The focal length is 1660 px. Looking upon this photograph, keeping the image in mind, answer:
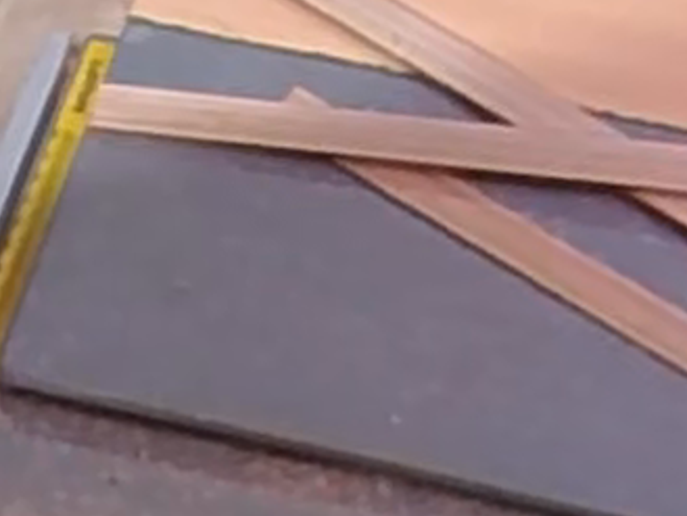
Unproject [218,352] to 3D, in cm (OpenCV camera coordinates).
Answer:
(-4.2, 3.2, 56.5)

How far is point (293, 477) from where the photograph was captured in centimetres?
55.2

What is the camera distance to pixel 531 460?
0.548 metres

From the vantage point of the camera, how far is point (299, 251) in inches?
22.84

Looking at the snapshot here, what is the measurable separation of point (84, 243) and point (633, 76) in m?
0.211

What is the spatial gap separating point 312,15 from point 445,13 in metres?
0.051

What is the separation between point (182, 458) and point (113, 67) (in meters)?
0.155

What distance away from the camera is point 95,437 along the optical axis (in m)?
0.556

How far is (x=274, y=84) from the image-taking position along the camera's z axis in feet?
2.002

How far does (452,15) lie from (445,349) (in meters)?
0.140

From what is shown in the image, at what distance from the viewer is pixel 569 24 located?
2.066ft

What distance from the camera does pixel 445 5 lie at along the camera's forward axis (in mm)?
634

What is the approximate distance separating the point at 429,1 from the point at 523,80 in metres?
0.053

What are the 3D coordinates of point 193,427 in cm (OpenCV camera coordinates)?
(-5.0, 5.6, 55.6)

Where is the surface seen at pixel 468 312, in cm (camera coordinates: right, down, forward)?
(4.3, 1.8, 57.1)

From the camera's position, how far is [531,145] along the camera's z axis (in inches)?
23.39

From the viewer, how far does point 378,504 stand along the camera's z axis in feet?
1.799

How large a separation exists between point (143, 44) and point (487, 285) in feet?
0.531
